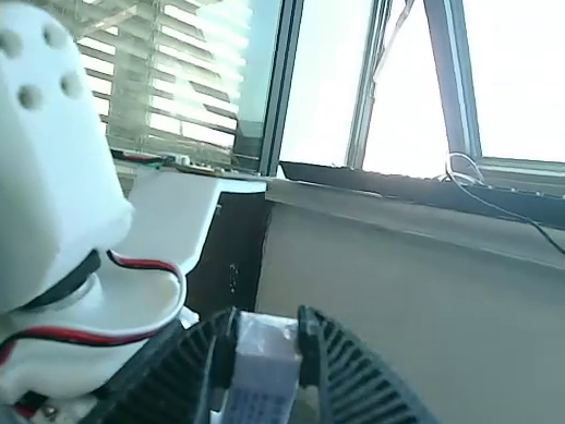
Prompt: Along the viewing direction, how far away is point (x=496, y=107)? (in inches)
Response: About 31.7 in.

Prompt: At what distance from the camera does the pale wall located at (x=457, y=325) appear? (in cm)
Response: Close to 45.8 cm.

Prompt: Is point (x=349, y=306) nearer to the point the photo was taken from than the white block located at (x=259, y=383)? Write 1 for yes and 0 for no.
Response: 0

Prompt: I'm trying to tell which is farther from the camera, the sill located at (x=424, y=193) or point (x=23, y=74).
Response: My answer is the sill located at (x=424, y=193).

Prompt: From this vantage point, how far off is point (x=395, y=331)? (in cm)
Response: Looks like 51.4 cm.

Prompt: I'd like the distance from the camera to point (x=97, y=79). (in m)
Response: 0.568 m or so.

